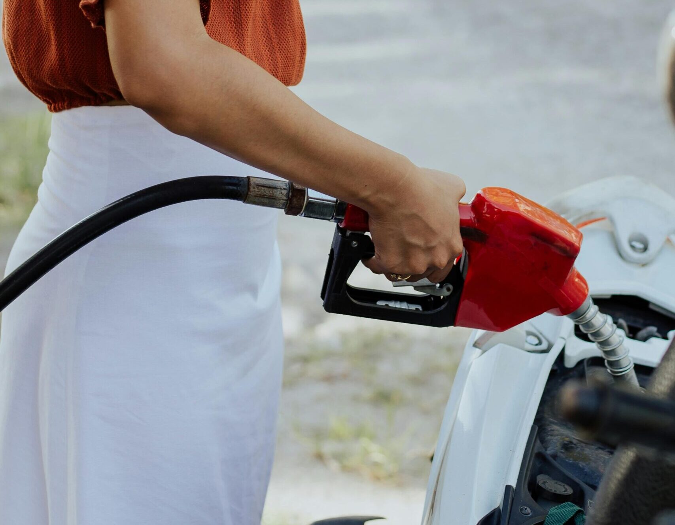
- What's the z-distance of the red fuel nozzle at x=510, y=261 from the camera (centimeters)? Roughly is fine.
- 111 centimeters.
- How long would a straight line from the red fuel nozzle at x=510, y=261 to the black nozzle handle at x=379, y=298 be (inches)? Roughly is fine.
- 5 inches.
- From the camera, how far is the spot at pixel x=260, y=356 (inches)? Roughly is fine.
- 51 inches.
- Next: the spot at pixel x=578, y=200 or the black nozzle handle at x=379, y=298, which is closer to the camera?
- The black nozzle handle at x=379, y=298.
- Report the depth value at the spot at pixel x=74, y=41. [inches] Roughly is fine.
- 41 inches.
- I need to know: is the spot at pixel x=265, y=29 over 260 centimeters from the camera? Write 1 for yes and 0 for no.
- 0
